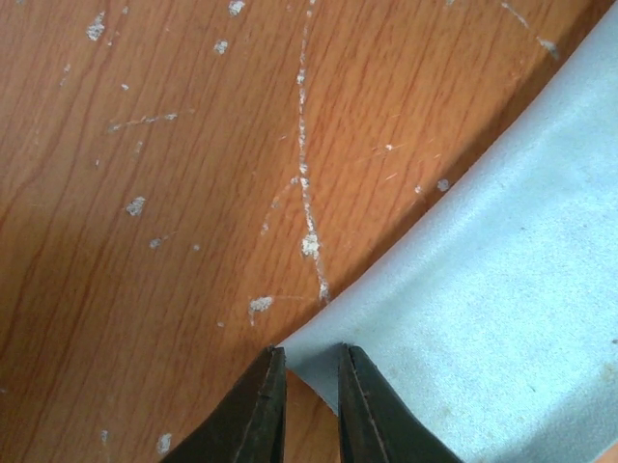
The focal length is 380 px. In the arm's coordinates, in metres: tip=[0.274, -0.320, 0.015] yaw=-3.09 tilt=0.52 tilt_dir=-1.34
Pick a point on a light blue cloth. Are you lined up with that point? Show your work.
Light blue cloth: at (486, 317)
Spot straight below the gripper: (311, 368)
Gap right in the picture: about 0.044 m
Gap up in the picture: about 0.014 m
Picture right, in the arm's axes = (cos(yaw), sin(yaw)) = (cos(-3.09), sin(-3.09)) = (-0.999, -0.052)
Picture up, in the arm's axes = (-sin(yaw), cos(yaw)) = (0.052, -0.999)
Move = gap right * picture right + gap up * picture up = 0.044 * (-0.999, -0.052) + 0.014 * (0.052, -0.999) = (-0.043, -0.016) m
Target = tip + move = (0.274, -0.320) + (-0.043, -0.016) = (0.231, -0.336) m
Distance to move = sqrt((-0.043)^2 + (-0.016)^2) = 0.046 m
Lined up (within 0.02 m)? 0.046 >= 0.02, so no
